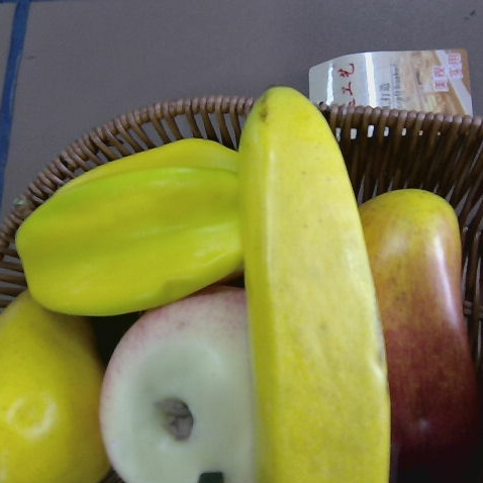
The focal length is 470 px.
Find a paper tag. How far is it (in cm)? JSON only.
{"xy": [427, 81], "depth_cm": 21.2}
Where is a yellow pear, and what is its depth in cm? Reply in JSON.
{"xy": [21, 394], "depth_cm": 16.0}
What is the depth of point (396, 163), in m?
0.189
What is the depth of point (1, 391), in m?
0.160
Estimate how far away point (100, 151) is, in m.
0.207
